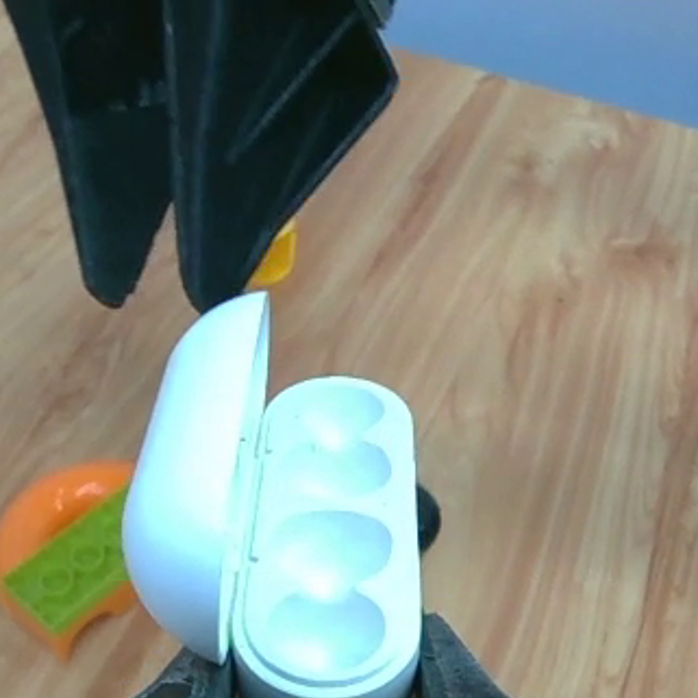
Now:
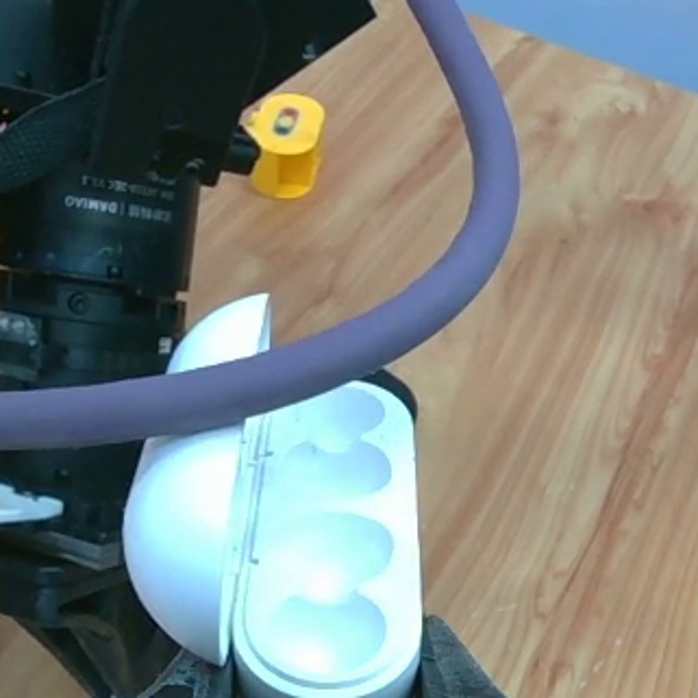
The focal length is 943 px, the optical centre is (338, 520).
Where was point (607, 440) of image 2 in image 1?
[638, 520]
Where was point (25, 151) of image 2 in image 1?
moved
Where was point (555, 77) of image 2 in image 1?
[523, 117]
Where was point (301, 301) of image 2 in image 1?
hidden
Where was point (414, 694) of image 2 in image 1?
on the gripper
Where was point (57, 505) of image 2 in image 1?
out of view
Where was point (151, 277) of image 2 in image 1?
moved
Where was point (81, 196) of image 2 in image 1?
moved
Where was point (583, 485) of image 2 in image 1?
[621, 575]
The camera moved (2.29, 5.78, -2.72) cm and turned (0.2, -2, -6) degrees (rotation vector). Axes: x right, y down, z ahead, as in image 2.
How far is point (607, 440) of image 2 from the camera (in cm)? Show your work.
In image 1: (638, 520)
Lens distortion: small
With the camera's turn undone = (638, 520) rotated by (-0.2, 2, 6) degrees = (673, 557)
Disparity in y = 557 - 440 = 117 px
Pixels from centre = 557 - 520 = 37 px
Depth = (focal length · move down - pixels from centre · move ahead) / disparity = (943 · 5.78 - 37 · (-2.72)) / 117 = (5450.54 - (-100.64)) / 117 = 5551.18 / 117 = 47.4 cm
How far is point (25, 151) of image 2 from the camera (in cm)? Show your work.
In image 1: it moved, so can't triangulate
Estimated depth ≈ 22.3 cm
